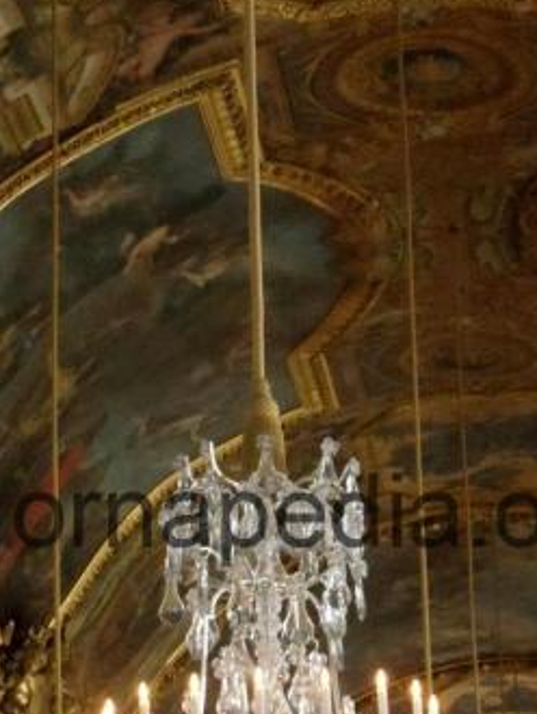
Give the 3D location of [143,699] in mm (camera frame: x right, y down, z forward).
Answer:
(-472, 1297, 9069)

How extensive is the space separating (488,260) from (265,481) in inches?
456

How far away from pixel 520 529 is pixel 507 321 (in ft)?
19.2

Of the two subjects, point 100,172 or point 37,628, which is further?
point 37,628

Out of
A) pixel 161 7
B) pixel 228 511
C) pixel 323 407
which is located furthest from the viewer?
pixel 323 407

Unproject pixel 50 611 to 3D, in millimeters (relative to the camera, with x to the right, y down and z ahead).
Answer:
(-1923, 2246, 21260)

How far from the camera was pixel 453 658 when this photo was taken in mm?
31694

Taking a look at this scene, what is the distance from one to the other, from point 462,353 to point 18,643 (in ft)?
15.8

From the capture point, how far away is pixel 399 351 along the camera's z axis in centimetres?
2166

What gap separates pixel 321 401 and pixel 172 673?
16.3ft

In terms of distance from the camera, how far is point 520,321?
21.2m

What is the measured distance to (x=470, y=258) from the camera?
66.0 feet

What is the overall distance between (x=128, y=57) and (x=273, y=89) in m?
1.55

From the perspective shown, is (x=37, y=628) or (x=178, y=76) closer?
(x=178, y=76)

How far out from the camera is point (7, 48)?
15.5 m

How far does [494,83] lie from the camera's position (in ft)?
57.6

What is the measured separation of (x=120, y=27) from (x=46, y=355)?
376 cm

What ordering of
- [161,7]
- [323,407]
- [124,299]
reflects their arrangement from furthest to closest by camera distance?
[323,407] → [124,299] → [161,7]

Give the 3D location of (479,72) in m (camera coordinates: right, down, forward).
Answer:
(1.52, -2.04, 17.41)

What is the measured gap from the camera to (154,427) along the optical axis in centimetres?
2094

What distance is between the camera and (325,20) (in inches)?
646

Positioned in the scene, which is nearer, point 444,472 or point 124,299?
point 124,299

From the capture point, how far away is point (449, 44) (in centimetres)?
1701
